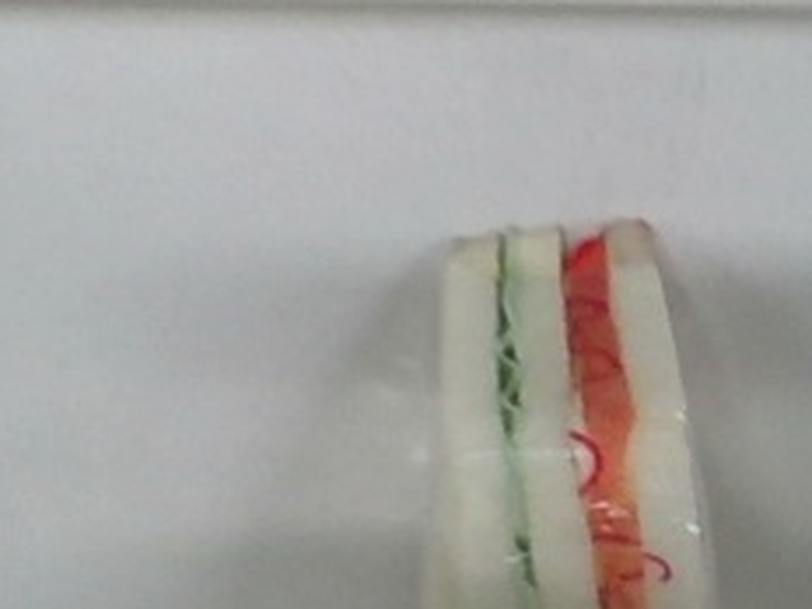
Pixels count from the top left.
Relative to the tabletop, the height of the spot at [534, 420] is 4.0 cm.
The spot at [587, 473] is 4.9 cm above the tabletop.
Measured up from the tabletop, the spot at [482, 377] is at 3.0 cm.
